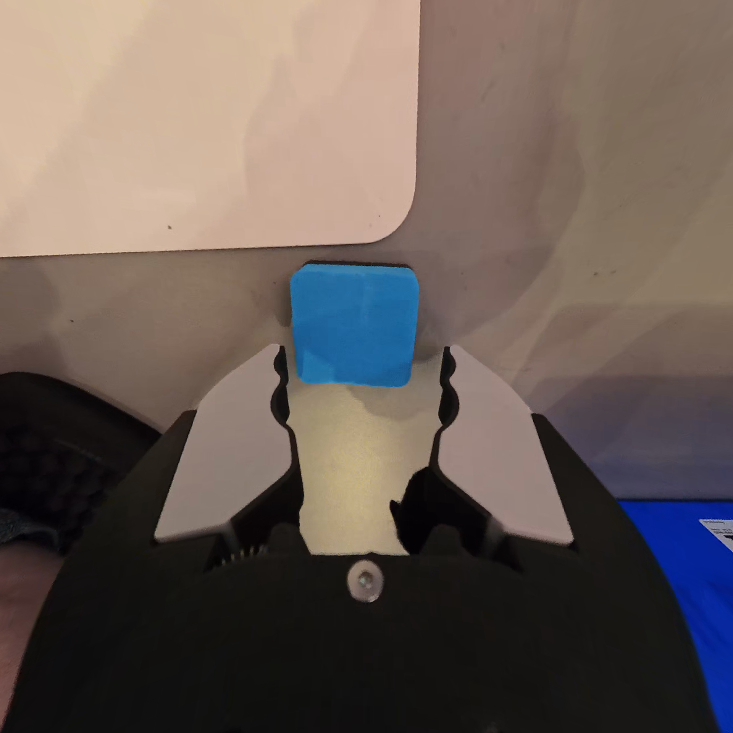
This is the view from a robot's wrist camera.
Which is the far one, the white label near [720, 535] or the point at [109, 121]?
A. the point at [109, 121]
B. the white label near [720, 535]
Answer: B. the white label near [720, 535]
Compute the depth of the point at [662, 80] in camera coordinates.
A. 6 cm
B. 10 cm
Answer: B. 10 cm
Depth to the point at [371, 339], please.
A. 13 cm
B. 8 cm
Answer: A. 13 cm
Estimate the real-world distance between the point at [109, 121] and the white label near [720, 535].
A. 71 cm
B. 144 cm
C. 35 cm
Answer: C. 35 cm
How far is the point at [720, 360] from where the picture was taken?
A. 100 cm
B. 53 cm
C. 15 cm
D. 28 cm
Answer: C. 15 cm
what is the distance from camera to the point at [8, 696] minus the distance to the point at [344, 233]
A. 2 cm
B. 3 cm
Answer: B. 3 cm
Guess how far the point at [176, 625] is from the lens.
A. 4 cm
B. 3 cm
Answer: A. 4 cm
dist the point at [662, 80] to the point at [176, 625]?
A. 9 cm
B. 19 cm
C. 13 cm
D. 29 cm
Answer: B. 19 cm
